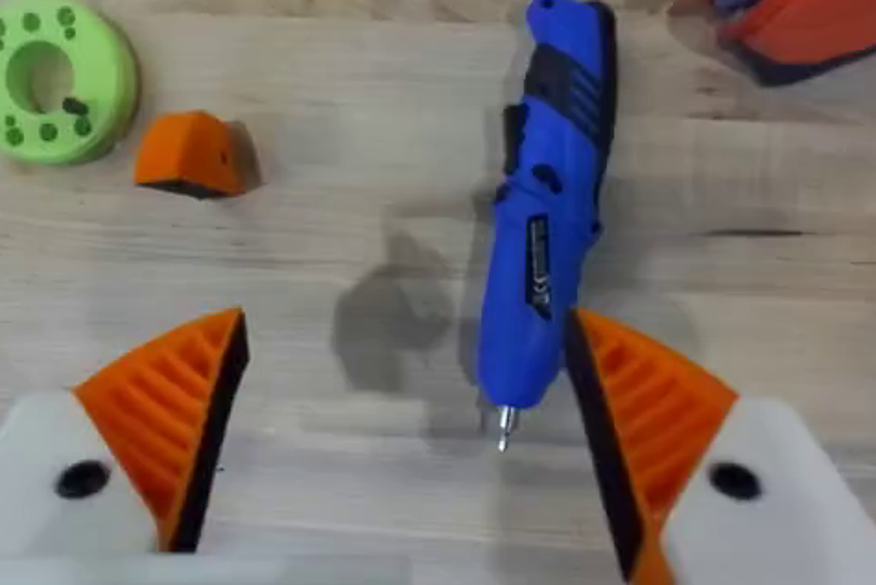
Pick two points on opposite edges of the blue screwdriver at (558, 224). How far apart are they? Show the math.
Physical span ≈ 5.4 cm
Opposite edges: (494, 217), (600, 229)
Span in the image = sqrt((600 - 494)^2 + (229 - 217)^2) = 107 px
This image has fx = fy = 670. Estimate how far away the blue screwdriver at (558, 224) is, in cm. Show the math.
Distance from the camera = focal length * physical span / span in the image = 670 * 5.4 / 107 = 33.8 cm
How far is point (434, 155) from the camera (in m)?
0.365
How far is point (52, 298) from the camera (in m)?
0.384
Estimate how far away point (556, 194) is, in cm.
32.3
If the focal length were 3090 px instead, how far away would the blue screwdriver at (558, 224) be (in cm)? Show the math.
Distance from the camera = focal length * physical span / span in the image = 3090 * 5.4 / 107 = 155.9 cm
